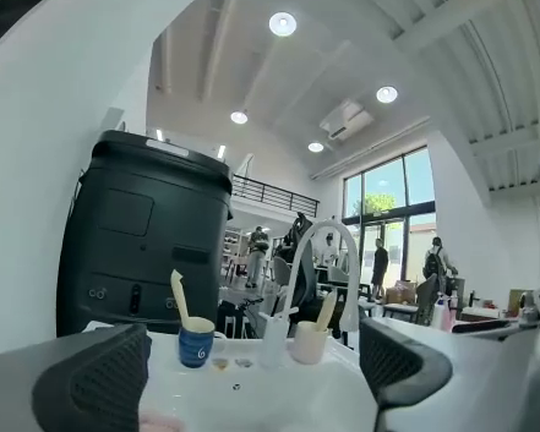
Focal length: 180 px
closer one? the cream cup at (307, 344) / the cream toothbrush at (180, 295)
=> The cream toothbrush is closer to the camera.
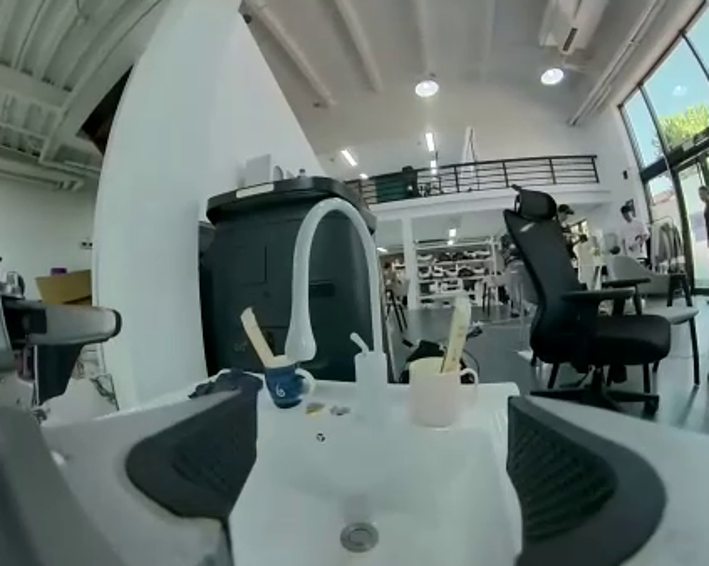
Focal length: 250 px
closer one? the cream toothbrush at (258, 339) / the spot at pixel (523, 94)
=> The cream toothbrush at (258, 339) is closer to the camera.
